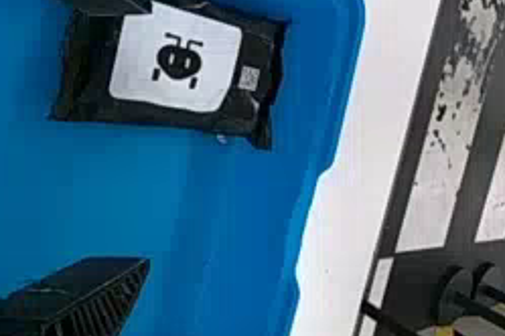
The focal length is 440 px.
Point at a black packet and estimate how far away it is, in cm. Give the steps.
Location: (157, 81)
Edges: (66, 44), (281, 75)
Apparent size = √((281 − 66)² + (75 − 44)²) = 217 px
Real size ≈ 12.8 cm
Distance = focal length × real size ÷ apparent size = 440 × 12.8 ÷ 217 = 26.0 cm
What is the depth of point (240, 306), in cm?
31.1
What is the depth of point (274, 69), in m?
0.29
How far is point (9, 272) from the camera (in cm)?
24.8
